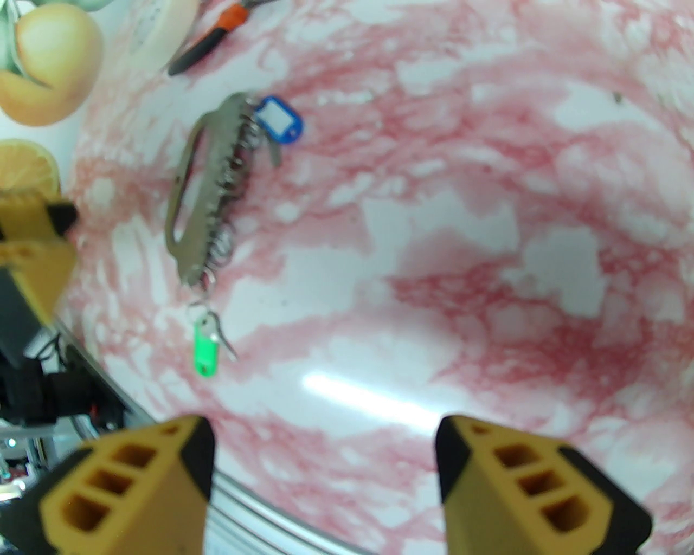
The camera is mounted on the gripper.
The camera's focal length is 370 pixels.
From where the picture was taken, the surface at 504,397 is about 14.9 cm away.
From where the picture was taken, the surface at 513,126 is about 15.3 cm away.
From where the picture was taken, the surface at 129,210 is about 33.6 cm away.
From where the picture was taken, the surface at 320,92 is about 21.7 cm away.
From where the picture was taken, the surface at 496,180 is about 15.8 cm away.
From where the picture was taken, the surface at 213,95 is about 27.6 cm away.
